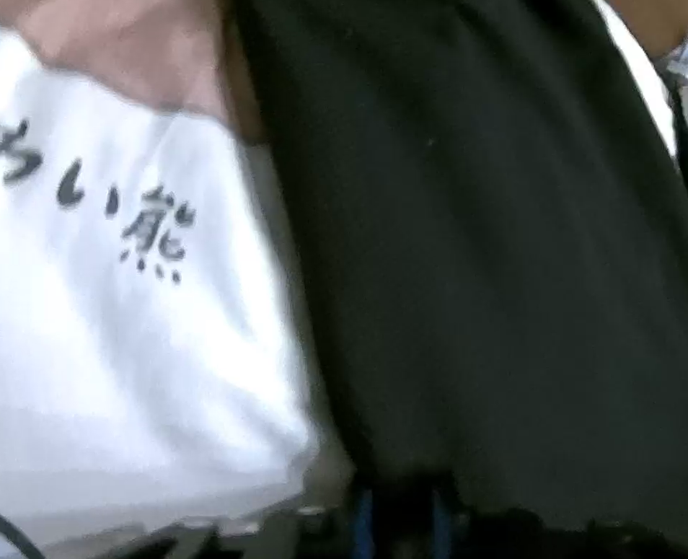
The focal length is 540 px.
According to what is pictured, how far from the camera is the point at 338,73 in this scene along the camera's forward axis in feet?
0.552

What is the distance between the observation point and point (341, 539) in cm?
9.2

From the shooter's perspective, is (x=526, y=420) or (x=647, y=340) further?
(x=647, y=340)

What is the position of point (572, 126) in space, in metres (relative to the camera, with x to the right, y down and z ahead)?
(0.122, -0.087, 0.266)

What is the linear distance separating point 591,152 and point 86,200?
25.7 cm

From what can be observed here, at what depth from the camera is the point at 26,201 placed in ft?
0.397

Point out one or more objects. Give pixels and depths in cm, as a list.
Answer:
- black garment [474, 210]: 18.8 cm
- white T-shirt [40, 282]: 11.9 cm

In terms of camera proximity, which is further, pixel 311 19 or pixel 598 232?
pixel 598 232

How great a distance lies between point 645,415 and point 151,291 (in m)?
0.240

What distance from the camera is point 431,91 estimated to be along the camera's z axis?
186 mm

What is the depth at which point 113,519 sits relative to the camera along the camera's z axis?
11.3 cm

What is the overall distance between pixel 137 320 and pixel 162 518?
51 mm

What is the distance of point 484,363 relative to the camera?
6.82 inches

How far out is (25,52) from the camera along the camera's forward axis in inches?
5.05

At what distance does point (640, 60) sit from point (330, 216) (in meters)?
0.406

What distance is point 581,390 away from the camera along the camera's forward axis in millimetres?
206

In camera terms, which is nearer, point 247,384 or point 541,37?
point 247,384

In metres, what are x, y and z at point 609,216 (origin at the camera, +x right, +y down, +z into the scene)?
(0.145, -0.039, 0.269)
